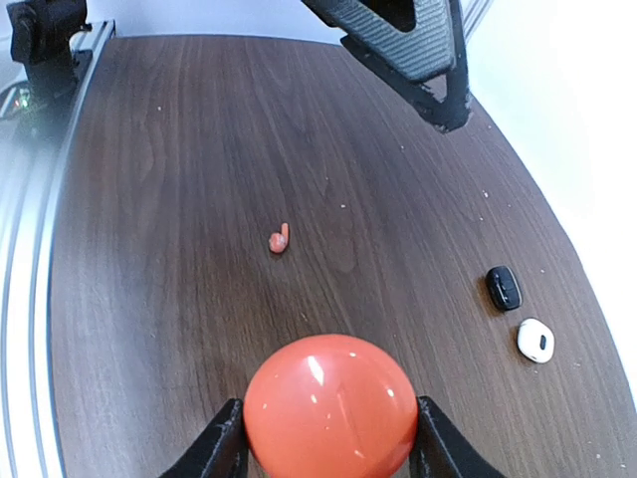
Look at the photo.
(1) Please tell me the depth of the surface at [508, 258] as seen from the camera. In centimetres, please.
Solution: 39.5 centimeters.
(2) Along the viewing direction, how far away is the surface at [153, 129] in centimetres?
Solution: 32.9 centimeters.
(3) Compared with the surface at [473, 264], is the surface at [417, 159] farther from the camera?
Solution: Yes.
(4) Which is at less depth: the surface at [582, 146] or the surface at [533, 95]?
Solution: The surface at [582, 146].
(5) What's the depth of the surface at [167, 370] in this frame in centimetres?
Solution: 21.9 centimeters.
